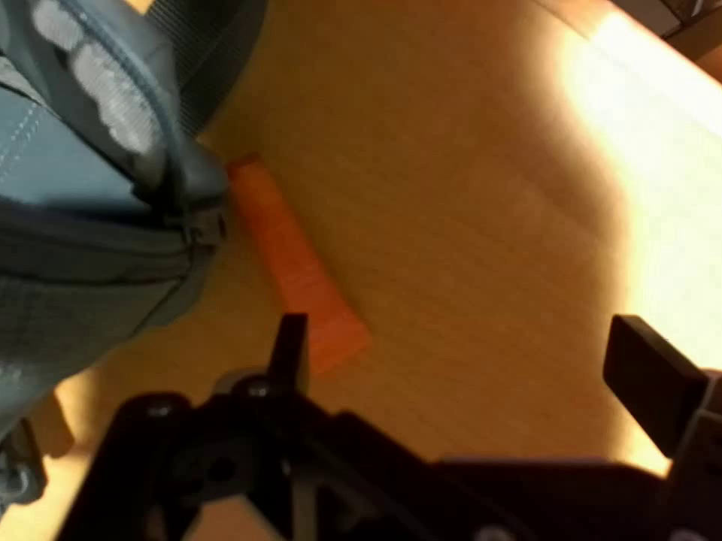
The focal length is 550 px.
[request] how far apart the surface at (441, 71) and the surface at (62, 238)
I need it in inches. Format: JSON
[reply] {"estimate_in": 6.9}
[request] Checking: how far is the surface at (659, 381) from my camera right now, in inches? Format: JSON
[reply] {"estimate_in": 5.2}
[request] For my depth test, please say which of the surface at (62, 238) and the surface at (441, 71) is the farther object. Format: JSON
[reply] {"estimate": "surface at (441, 71)"}
